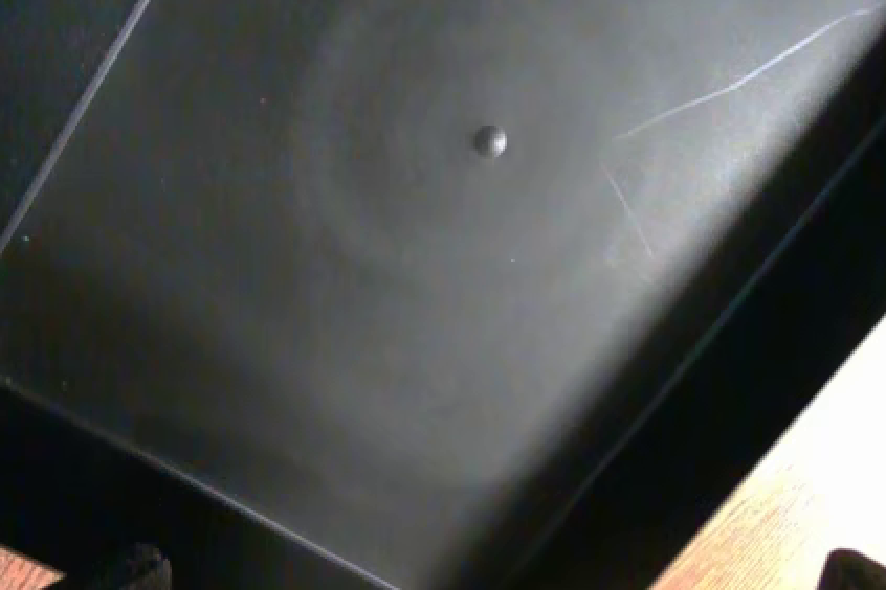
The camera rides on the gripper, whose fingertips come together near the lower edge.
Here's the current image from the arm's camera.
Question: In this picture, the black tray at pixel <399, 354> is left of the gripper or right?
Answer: left

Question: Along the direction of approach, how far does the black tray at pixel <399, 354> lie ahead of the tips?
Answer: 0.097 m

